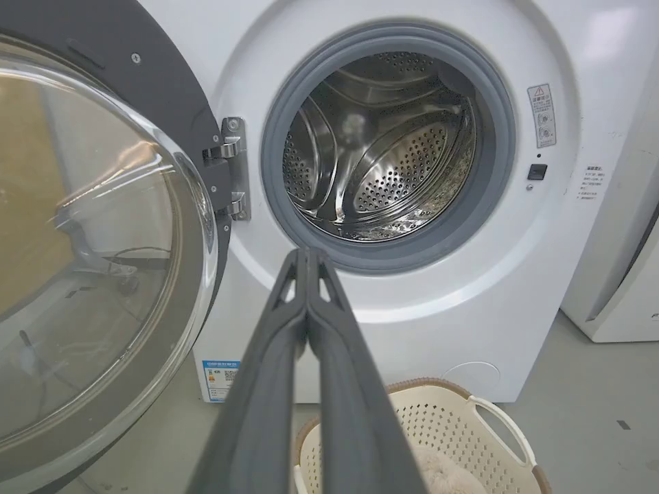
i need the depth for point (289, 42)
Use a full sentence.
The depth of point (289, 42) is 15.0 inches.
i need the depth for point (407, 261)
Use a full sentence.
The depth of point (407, 261) is 20.6 inches.
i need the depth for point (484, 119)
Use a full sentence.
The depth of point (484, 119) is 17.4 inches.
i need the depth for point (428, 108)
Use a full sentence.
The depth of point (428, 108) is 29.0 inches.
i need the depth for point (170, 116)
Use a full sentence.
The depth of point (170, 116) is 12.1 inches.
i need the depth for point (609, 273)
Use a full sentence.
The depth of point (609, 273) is 31.0 inches.
